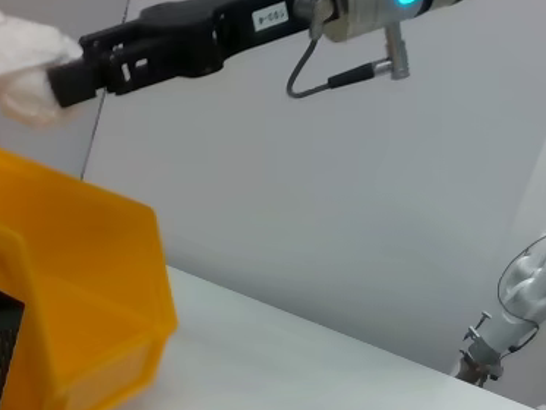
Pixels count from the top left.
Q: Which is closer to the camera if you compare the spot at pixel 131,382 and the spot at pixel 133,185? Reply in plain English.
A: Pretty sure it's the spot at pixel 131,382.
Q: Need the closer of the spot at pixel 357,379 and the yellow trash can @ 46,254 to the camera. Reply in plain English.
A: The yellow trash can @ 46,254 is closest.
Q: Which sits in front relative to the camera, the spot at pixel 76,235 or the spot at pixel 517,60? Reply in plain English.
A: The spot at pixel 76,235 is closer.
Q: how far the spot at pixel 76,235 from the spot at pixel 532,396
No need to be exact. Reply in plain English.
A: I get 239 centimeters.
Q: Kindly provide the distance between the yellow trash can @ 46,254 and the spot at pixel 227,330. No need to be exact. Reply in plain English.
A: I get 25 centimeters.
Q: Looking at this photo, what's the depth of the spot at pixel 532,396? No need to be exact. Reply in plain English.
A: That's 267 centimeters.
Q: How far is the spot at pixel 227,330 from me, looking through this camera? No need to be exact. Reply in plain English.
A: Around 73 centimeters.
